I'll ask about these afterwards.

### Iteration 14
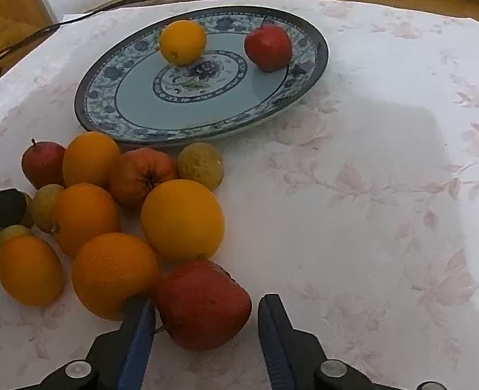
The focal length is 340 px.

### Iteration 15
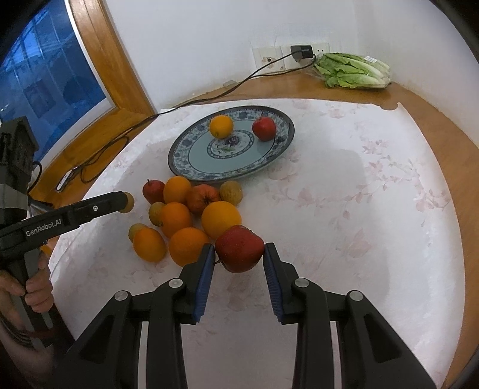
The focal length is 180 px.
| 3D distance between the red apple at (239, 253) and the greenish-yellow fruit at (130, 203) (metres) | 0.135 |
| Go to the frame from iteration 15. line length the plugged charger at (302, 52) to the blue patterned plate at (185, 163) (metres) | 0.446 |
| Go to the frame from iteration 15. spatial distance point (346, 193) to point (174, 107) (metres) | 0.513 |
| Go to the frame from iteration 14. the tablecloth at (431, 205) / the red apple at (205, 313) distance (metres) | 0.114 |
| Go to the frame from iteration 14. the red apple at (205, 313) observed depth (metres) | 0.102 |
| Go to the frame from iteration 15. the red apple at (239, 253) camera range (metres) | 0.105 |
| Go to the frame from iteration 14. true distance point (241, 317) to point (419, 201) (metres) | 0.101 |
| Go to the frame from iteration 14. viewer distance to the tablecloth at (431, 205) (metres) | 0.144 |
